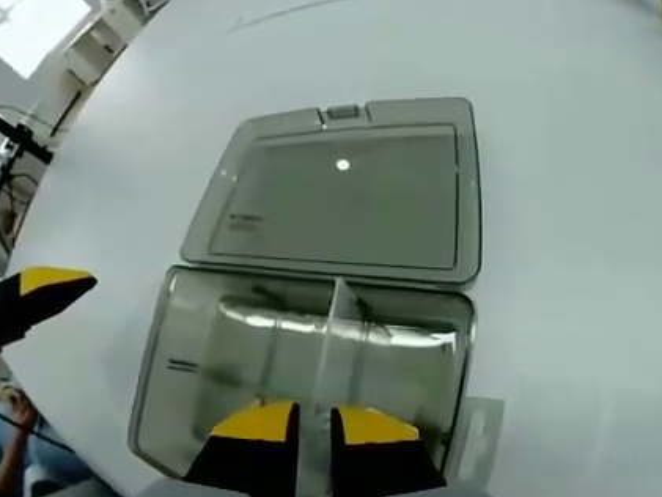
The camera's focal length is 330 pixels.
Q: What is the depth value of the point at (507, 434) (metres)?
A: Around 0.125 m.
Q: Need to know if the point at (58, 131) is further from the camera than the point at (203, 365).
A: Yes.
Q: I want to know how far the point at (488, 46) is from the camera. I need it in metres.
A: Around 0.223 m.
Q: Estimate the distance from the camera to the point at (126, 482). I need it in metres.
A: Around 0.177 m.
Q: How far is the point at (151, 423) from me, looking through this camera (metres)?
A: Around 0.150 m.
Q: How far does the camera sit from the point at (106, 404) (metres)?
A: Around 0.213 m.
